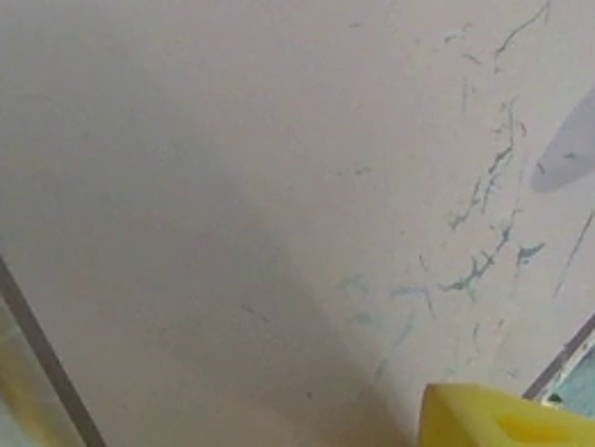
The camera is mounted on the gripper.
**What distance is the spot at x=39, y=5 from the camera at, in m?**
0.082 meters

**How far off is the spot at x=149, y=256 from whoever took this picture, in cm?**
8.9 centimeters

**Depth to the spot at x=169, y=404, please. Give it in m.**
0.090 meters

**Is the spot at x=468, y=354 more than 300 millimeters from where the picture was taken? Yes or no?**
No

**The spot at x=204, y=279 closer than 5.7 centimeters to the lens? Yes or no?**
No

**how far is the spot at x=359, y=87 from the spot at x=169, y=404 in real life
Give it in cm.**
4.3 centimeters

